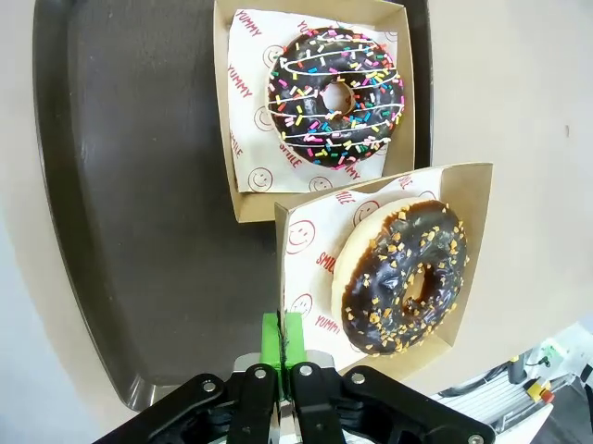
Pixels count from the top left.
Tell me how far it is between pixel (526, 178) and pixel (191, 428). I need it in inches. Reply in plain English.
Pixel (191, 428) lies at a distance from pixel (526, 178) of about 15.2 in.
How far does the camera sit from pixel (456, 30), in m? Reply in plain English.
Pixel (456, 30) is at a depth of 0.240 m.
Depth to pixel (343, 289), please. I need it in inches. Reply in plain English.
Pixel (343, 289) has a depth from the camera of 5.8 in.
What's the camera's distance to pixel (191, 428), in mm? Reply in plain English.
Pixel (191, 428) has a depth from the camera of 81 mm.
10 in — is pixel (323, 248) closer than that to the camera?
yep
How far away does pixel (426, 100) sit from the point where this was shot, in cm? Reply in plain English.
The camera is separated from pixel (426, 100) by 22.8 cm.
